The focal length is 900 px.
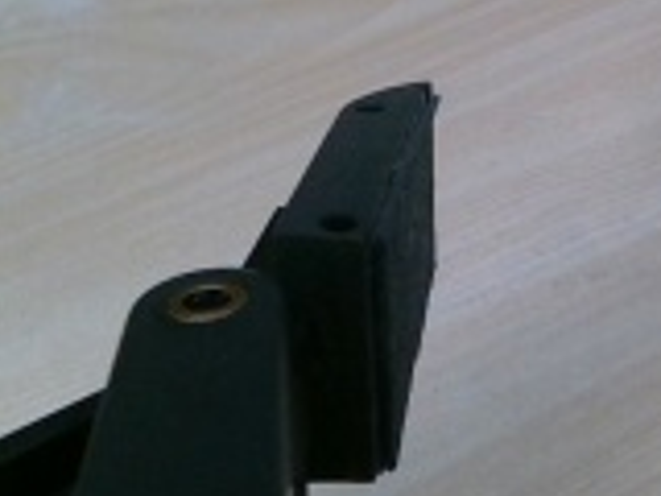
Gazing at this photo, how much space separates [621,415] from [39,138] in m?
0.156

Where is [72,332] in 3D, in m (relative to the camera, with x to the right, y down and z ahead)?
(-0.053, 0.017, 0.211)

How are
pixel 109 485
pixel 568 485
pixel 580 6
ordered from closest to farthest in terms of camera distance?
pixel 109 485, pixel 568 485, pixel 580 6

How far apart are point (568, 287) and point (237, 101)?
0.100m

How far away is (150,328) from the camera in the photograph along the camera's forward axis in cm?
7.7

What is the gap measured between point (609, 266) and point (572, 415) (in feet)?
0.129

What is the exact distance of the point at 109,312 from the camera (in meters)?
0.214

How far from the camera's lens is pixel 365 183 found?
0.091 m

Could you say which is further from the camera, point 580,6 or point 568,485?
point 580,6

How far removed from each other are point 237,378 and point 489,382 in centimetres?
13.4

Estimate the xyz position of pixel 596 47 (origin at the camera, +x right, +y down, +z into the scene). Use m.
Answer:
(0.077, -0.058, 0.249)

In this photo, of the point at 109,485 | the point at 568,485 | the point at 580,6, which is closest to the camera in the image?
the point at 109,485

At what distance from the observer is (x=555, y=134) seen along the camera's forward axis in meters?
0.232

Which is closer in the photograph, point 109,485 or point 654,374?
point 109,485

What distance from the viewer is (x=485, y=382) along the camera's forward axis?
19.7 cm

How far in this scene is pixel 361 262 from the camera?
82mm

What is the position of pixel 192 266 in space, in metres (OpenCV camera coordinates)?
(-0.030, 0.004, 0.218)

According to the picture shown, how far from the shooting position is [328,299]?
8.4 cm

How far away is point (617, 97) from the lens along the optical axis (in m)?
0.238

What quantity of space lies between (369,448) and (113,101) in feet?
0.581

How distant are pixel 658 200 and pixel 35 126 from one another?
0.158m

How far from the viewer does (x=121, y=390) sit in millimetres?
71

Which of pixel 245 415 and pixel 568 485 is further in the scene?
pixel 568 485
